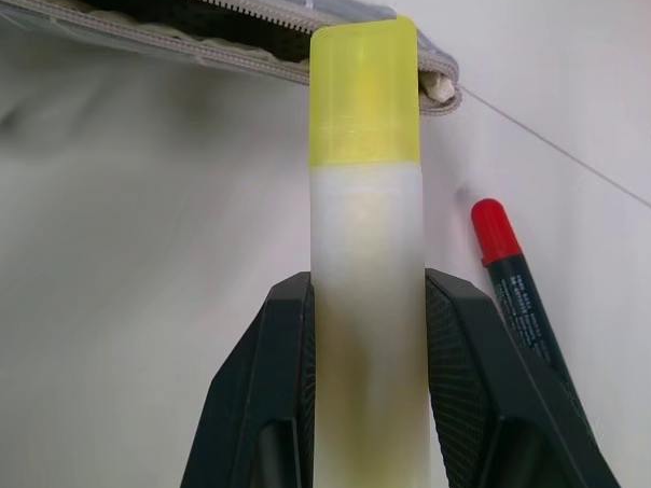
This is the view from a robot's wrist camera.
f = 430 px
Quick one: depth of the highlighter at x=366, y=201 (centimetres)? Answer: Approximately 9 centimetres
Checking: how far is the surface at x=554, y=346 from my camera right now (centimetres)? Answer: Approximately 19 centimetres
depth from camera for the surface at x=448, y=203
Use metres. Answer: Approximately 0.23 metres
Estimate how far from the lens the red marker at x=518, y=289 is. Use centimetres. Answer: Approximately 20 centimetres
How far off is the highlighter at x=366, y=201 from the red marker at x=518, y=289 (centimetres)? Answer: Approximately 15 centimetres
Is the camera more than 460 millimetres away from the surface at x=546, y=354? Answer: No
